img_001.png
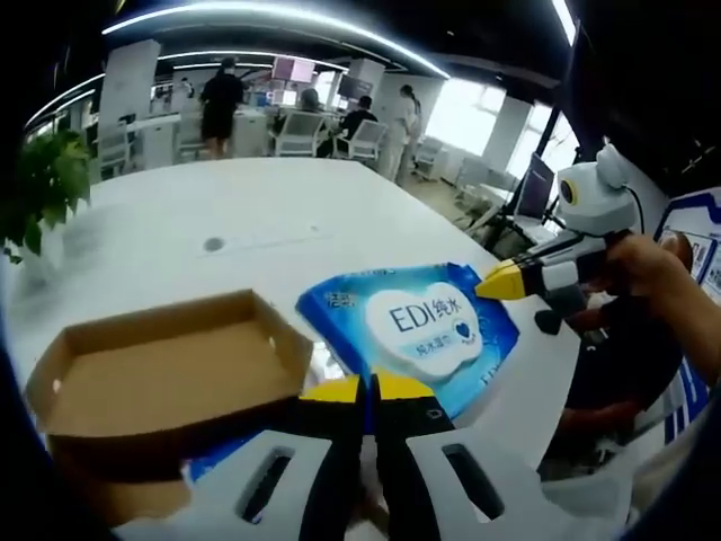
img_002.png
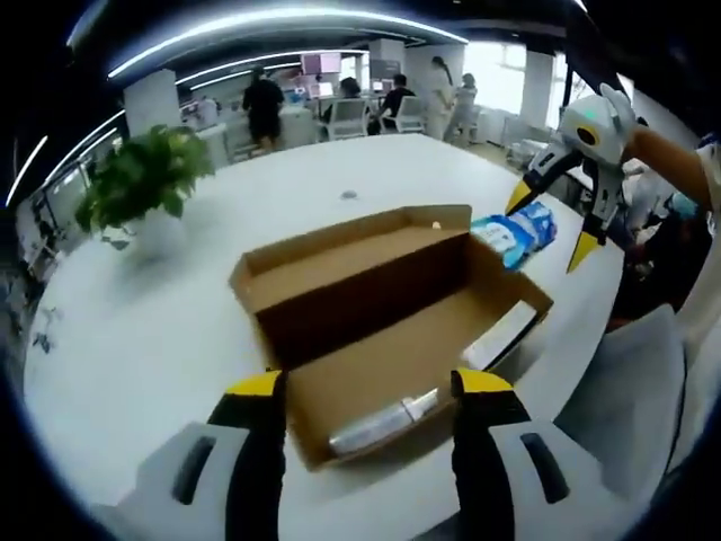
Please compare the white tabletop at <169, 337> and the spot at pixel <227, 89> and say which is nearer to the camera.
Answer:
white tabletop at <169, 337>
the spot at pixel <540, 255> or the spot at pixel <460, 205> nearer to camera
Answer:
spot at pixel <460, 205>
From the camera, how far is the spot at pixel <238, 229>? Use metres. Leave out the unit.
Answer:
0.466
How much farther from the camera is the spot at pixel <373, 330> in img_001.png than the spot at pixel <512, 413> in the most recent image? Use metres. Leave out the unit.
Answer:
0.066
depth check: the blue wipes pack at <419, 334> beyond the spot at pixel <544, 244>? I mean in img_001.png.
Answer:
No.
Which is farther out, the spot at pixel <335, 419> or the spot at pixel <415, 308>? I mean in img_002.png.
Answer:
spot at pixel <415, 308>
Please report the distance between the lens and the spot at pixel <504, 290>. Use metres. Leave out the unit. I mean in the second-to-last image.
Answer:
0.185
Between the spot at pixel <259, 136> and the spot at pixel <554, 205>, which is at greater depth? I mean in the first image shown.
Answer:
spot at pixel <259, 136>
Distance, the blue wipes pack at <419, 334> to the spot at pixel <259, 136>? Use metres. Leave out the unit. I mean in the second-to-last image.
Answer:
2.996
